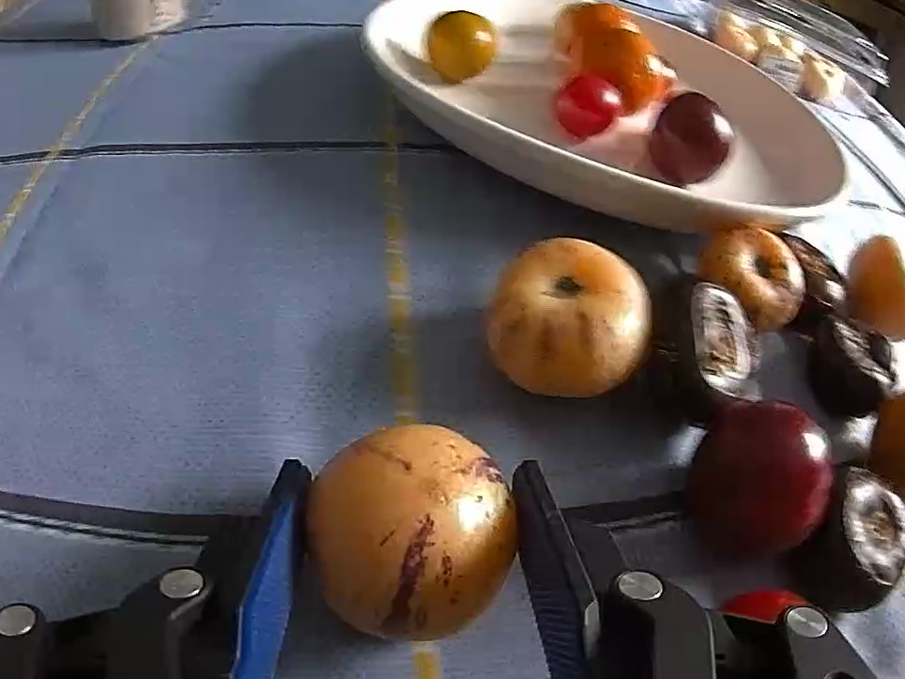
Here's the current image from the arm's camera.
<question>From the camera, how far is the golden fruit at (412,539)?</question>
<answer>I'd estimate 9.5 cm.</answer>
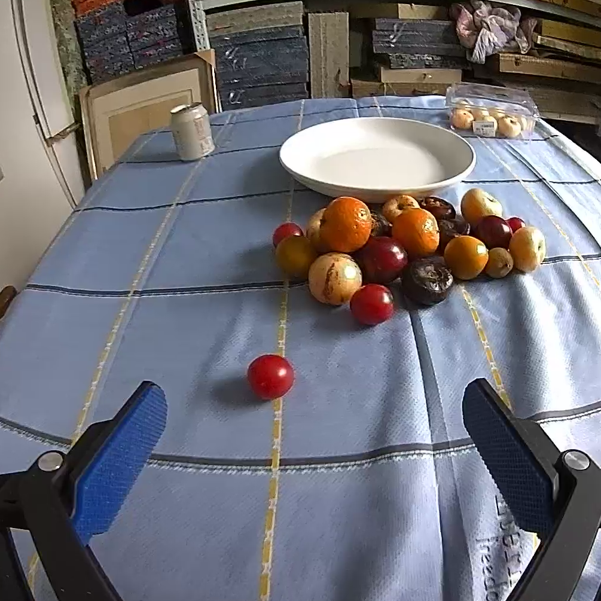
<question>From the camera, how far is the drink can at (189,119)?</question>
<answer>I'd estimate 51.9 cm.</answer>
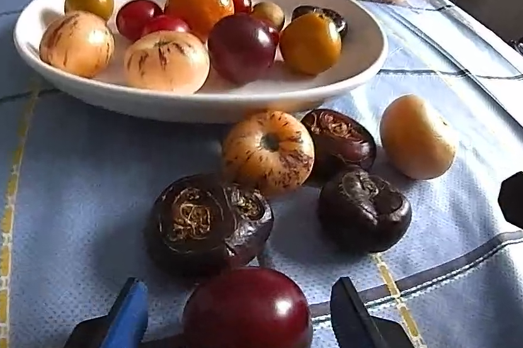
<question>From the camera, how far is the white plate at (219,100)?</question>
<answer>I'd estimate 16.2 cm.</answer>
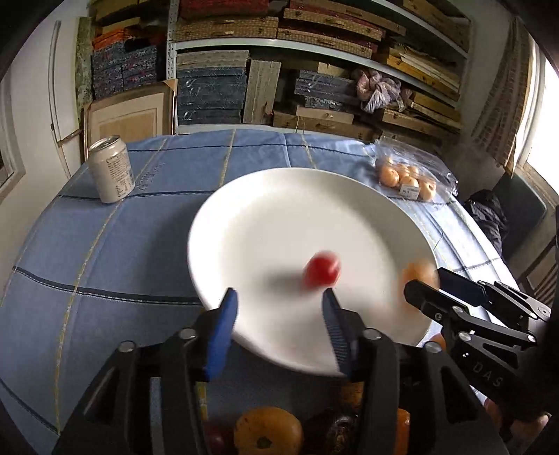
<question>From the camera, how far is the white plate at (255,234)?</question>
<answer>I'd estimate 22.7 cm.</answer>
